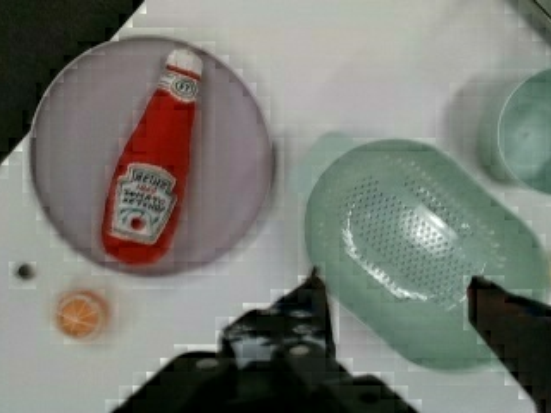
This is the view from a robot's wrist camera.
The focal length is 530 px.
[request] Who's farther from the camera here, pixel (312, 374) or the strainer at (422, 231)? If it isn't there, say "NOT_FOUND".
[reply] The strainer at (422, 231).
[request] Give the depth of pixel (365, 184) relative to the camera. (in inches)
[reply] 21.5 inches.
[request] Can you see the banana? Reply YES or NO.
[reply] NO.
